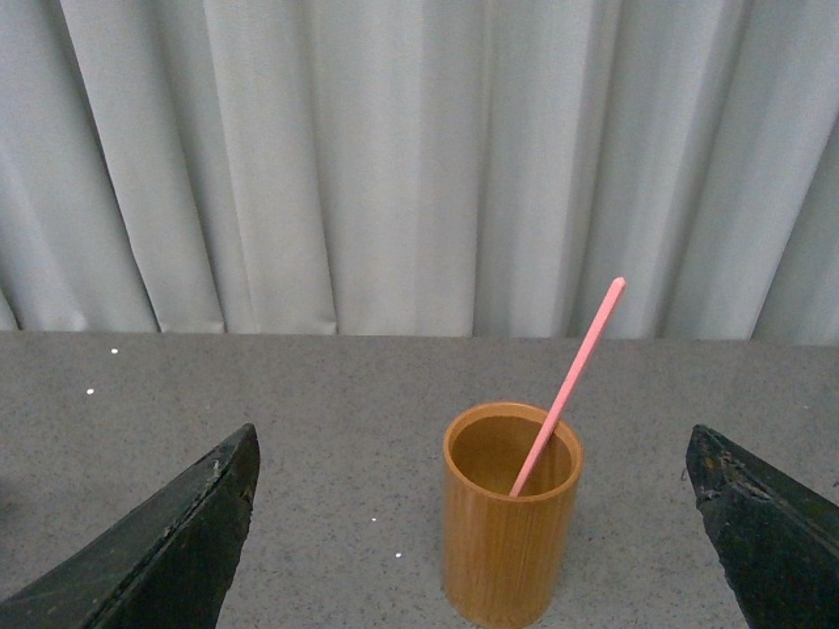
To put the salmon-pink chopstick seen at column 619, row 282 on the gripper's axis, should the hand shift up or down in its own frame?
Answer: down
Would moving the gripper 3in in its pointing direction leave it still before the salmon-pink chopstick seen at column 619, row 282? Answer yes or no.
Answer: yes
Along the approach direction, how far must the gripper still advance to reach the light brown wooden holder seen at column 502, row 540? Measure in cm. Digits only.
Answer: 11.8
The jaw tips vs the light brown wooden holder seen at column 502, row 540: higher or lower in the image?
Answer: higher
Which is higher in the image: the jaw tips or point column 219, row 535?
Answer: the jaw tips
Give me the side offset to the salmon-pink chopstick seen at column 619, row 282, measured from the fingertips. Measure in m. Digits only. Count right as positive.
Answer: 0.110
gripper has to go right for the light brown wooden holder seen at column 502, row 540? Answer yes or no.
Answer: yes
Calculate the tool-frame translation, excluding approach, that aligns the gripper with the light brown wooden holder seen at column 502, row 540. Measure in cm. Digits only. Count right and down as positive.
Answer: [3.9, 18.7]
